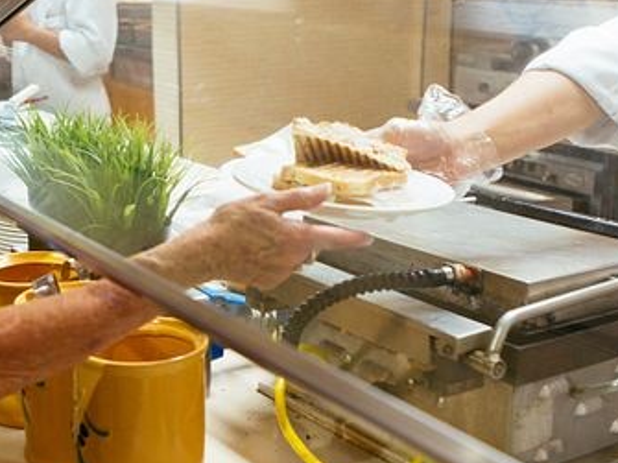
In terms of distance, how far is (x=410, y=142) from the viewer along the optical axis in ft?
4.89

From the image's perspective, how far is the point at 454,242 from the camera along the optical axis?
1.18 m

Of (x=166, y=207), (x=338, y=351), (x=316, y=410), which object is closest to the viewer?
(x=338, y=351)

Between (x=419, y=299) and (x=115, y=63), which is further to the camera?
(x=115, y=63)

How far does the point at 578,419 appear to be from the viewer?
44.4 inches

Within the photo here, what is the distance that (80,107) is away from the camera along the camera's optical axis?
1.59m

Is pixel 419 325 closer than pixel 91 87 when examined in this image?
Yes

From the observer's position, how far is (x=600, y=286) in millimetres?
1117

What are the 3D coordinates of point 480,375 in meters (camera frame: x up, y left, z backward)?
(-0.14, -0.17, -1.07)

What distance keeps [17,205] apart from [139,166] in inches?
5.8

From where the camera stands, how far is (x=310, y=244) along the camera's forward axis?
1053mm

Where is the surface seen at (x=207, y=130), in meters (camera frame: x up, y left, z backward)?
(0.14, 0.14, -1.52)

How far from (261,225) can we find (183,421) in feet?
1.08

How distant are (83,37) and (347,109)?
57 cm

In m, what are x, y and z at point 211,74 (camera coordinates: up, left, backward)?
(0.25, 0.15, -1.69)

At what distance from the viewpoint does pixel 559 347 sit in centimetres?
110

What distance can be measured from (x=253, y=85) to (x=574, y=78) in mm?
497

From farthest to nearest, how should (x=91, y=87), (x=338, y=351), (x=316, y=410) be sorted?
(x=91, y=87)
(x=316, y=410)
(x=338, y=351)

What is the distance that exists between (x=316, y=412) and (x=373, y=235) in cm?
34

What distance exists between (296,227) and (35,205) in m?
0.36

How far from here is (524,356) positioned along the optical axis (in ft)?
3.47

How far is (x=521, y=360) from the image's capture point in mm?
1056

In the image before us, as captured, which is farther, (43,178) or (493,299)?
(43,178)
